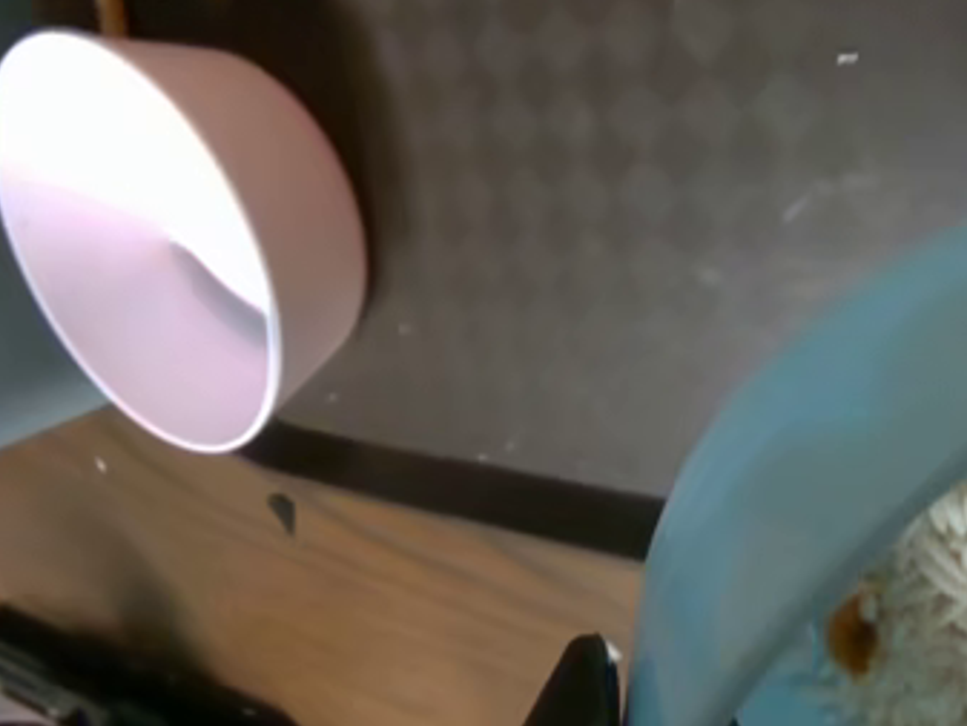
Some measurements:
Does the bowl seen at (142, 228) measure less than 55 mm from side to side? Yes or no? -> no
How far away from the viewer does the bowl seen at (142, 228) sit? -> 296 mm
